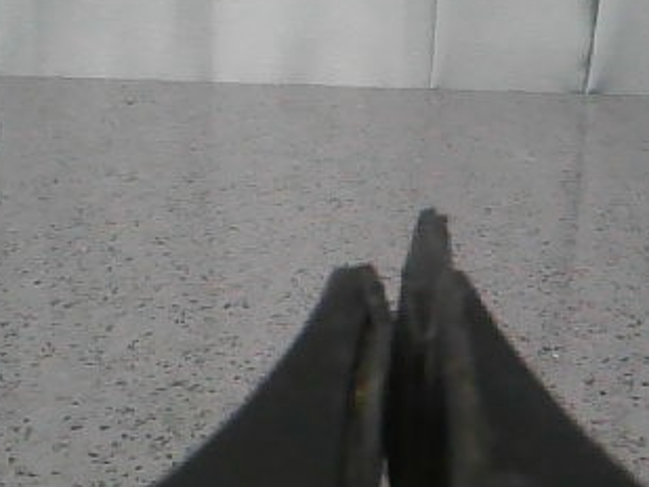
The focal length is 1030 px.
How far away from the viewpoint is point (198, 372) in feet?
1.184

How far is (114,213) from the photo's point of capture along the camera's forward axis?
1.643 feet

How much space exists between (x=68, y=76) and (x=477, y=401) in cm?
70.2

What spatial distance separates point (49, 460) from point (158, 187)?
0.774 feet

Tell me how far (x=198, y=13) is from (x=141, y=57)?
0.173ft

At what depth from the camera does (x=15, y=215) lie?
496mm

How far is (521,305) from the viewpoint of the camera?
0.411m

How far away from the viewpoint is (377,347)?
0.354 ft

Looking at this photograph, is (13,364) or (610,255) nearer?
(13,364)

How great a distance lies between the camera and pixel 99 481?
12.03 inches

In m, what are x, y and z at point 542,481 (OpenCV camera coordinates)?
(0.016, 0.017, 0.077)

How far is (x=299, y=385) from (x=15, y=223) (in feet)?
1.361

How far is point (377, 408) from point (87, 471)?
22.5cm

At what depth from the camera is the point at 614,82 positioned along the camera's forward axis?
2.427ft

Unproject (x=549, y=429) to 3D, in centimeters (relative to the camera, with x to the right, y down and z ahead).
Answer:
(1.8, 1.5, 8.6)

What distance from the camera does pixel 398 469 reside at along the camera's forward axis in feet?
0.358

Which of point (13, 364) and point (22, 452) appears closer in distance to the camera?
point (22, 452)

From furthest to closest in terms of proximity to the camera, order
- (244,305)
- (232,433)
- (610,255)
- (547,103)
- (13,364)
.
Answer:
(547,103), (610,255), (244,305), (13,364), (232,433)

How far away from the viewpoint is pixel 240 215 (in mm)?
500

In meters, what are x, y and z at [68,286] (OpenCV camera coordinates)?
(-0.100, 0.016, 0.423)

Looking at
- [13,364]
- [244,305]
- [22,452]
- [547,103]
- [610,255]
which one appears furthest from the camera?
[547,103]

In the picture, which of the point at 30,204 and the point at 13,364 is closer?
the point at 13,364

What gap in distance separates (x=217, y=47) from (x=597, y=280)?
15.57 inches
